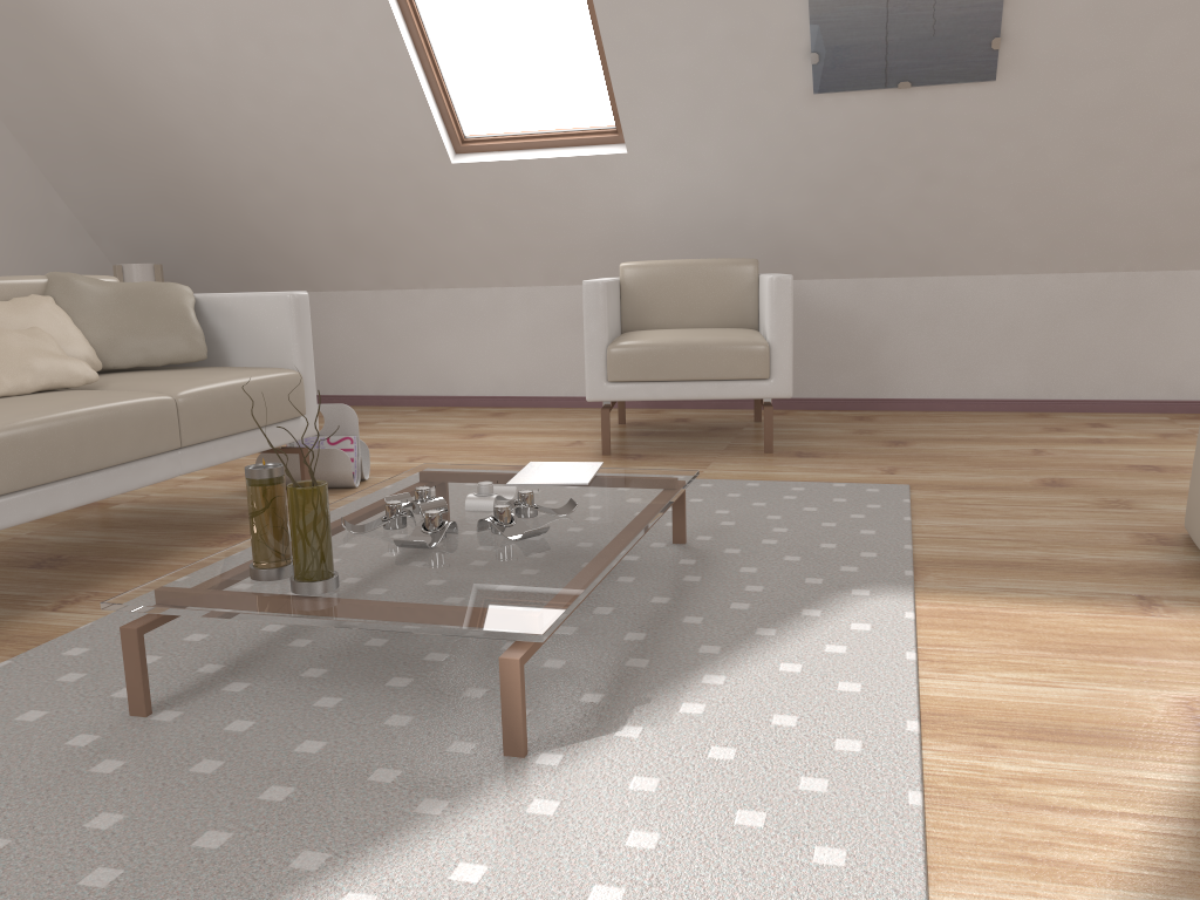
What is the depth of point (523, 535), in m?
1.928
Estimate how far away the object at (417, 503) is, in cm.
218.2
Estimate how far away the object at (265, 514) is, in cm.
171.8
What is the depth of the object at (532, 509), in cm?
210.6
